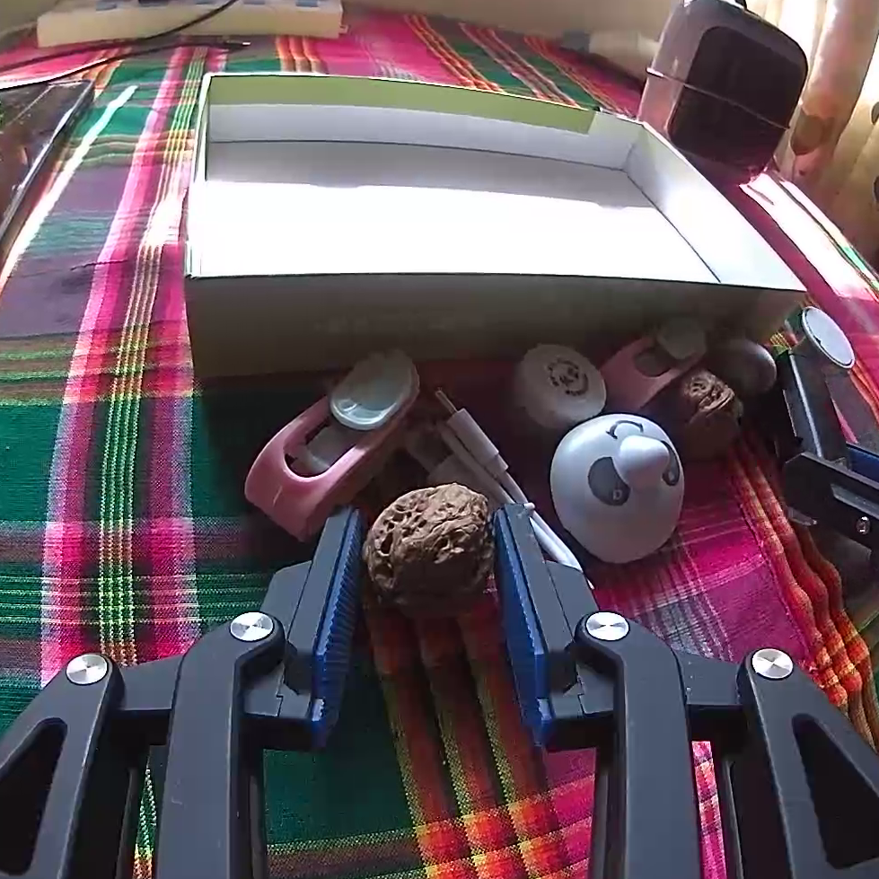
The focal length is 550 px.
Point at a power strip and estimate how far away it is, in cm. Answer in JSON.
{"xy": [189, 6], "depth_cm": 32.6}
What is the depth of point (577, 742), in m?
0.06
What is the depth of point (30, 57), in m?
0.29
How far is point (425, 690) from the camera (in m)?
0.11
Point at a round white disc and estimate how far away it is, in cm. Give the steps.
Position in the image: (557, 380)
Edge pixels: (525, 353), (585, 419)
Size in pixels = sqrt((585 - 525)^2 + (419 - 353)^2) = 89 px
Real size: about 2.5 cm
Distance from the camera = focal length * real size / size in pixels = 550 * 2.5 / 89 = 15.4 cm
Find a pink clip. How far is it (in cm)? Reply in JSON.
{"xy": [329, 444], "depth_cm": 12.2}
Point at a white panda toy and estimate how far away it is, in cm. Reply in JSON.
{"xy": [615, 488], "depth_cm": 13.2}
